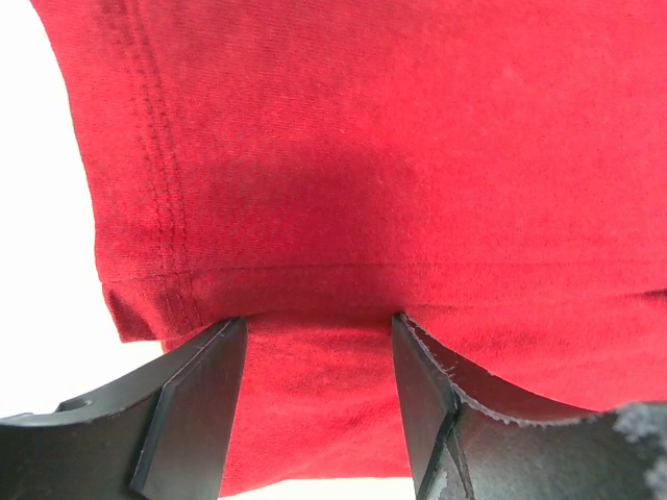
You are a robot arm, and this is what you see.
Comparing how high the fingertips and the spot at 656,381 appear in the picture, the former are higher.
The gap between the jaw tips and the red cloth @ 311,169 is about 5.8 centimetres.
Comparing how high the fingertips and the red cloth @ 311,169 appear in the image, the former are lower.
